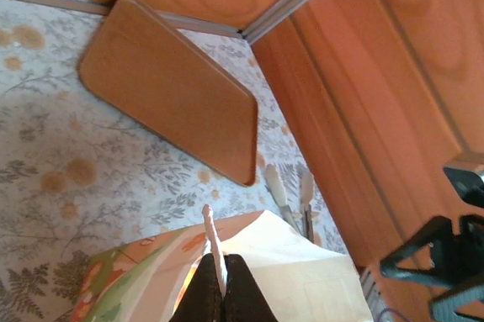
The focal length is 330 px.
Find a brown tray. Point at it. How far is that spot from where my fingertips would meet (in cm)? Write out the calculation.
Where the fingertips would meet: pixel (220, 269), depth: about 9.6 cm
Brown tray: pixel (142, 66), depth: about 57.6 cm
Forward = object depth - fingertip depth = 57.6 - 9.6 = 48.0 cm
Right of the fingertips: about -12.9 cm
Down from the fingertips: about -19.0 cm
Total distance = sqrt(forward^2 + right^2 + down^2) = sqrt(48.0^2 + (-12.9)^2 + (-19.0)^2) = 53.2 cm
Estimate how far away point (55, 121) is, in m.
0.426
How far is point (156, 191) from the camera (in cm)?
49.7
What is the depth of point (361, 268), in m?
0.871
